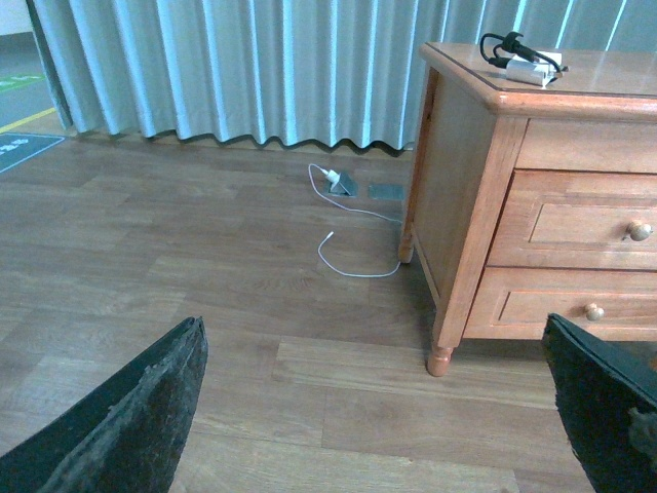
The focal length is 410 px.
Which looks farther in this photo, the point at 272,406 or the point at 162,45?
the point at 162,45

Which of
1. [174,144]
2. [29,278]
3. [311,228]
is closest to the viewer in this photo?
[29,278]

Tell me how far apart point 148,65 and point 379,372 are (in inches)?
55.59

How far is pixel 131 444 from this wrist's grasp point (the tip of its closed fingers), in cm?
5.4

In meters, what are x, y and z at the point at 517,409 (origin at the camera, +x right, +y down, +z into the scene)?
(0.326, 0.269, 0.698)

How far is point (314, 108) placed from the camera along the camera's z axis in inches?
62.41

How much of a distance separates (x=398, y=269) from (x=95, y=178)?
107.1 centimetres

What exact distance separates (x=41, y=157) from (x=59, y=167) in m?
0.141

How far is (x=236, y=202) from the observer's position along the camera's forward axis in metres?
1.282

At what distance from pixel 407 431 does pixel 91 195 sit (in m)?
1.166

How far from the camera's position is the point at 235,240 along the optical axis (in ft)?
3.616

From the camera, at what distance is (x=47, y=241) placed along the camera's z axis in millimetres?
1065

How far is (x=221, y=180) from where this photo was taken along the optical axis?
55.55 inches

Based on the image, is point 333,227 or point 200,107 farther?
point 200,107

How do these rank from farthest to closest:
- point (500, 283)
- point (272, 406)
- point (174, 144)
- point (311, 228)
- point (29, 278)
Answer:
point (174, 144), point (311, 228), point (29, 278), point (272, 406), point (500, 283)

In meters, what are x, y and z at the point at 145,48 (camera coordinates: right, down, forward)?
(-0.665, -0.742, 1.478)

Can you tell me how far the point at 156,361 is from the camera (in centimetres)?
7.8

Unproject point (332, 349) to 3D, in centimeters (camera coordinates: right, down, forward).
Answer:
(0.8, 19.1, 80.6)

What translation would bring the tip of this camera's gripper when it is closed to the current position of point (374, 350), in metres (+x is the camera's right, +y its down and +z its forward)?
(0.082, 0.172, 0.705)

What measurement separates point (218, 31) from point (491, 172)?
129.3 cm

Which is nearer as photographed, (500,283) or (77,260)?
(500,283)

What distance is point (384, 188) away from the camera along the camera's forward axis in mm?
1411

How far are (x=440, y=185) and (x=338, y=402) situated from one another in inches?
16.33

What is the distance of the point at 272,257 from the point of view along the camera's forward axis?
1052 mm

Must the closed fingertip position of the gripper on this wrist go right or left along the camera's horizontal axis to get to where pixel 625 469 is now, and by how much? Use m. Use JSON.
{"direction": "right", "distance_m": 0.045}

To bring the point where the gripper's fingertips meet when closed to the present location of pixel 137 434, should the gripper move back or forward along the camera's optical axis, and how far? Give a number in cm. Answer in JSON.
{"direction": "back", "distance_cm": 3.0}

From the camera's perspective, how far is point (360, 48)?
4.705 ft
